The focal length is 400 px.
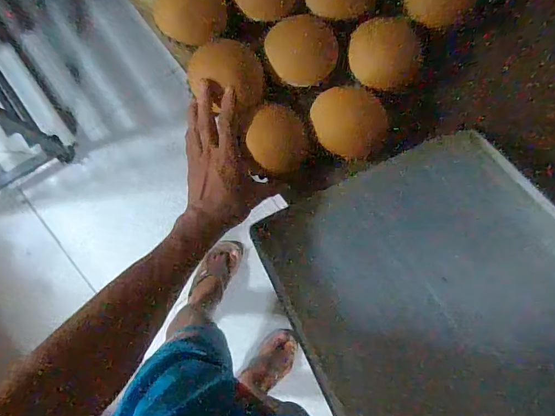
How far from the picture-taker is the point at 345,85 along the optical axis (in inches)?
20.90

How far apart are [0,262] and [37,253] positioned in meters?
0.097

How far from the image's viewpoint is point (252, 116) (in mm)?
484

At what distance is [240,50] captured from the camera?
505mm

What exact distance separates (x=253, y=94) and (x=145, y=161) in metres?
0.963

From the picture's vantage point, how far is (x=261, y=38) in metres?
0.522

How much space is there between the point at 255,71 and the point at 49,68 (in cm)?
104.7

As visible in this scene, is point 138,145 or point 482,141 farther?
point 138,145

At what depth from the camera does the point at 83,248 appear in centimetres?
129.1

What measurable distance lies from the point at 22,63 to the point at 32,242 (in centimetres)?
54.2

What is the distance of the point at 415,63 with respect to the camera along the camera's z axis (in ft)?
1.806

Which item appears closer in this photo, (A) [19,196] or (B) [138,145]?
(A) [19,196]

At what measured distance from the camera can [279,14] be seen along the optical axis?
0.530 m

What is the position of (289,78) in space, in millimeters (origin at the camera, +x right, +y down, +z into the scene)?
(15, -166, 514)

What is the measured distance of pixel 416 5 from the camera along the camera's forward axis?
56.4 centimetres

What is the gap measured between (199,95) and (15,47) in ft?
3.496

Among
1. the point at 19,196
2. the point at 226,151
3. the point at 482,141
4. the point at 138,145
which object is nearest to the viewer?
the point at 226,151

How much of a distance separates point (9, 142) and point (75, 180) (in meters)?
0.203

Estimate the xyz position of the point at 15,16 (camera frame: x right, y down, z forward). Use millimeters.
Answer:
(-800, -585, 1204)

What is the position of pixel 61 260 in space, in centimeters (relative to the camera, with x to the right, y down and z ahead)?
(-68.3, 16.7, 125.7)

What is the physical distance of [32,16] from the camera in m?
1.238

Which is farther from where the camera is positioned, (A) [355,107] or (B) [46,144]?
(B) [46,144]

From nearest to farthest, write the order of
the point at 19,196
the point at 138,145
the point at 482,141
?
1. the point at 482,141
2. the point at 19,196
3. the point at 138,145
